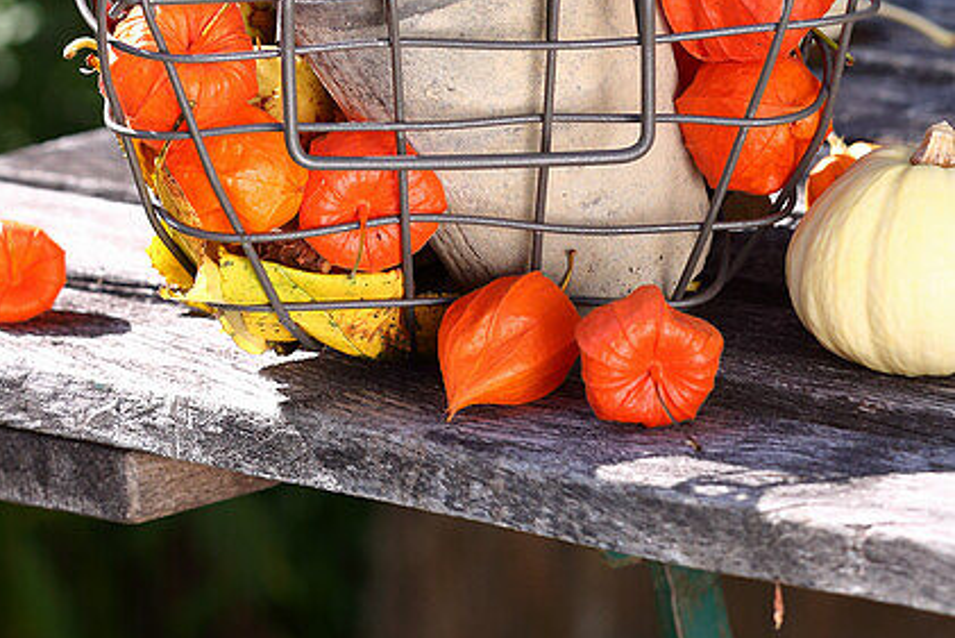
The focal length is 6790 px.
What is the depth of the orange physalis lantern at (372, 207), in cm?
206.6
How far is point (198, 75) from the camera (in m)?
2.062
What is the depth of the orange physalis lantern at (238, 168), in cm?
206.9
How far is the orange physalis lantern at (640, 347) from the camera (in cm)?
202.8
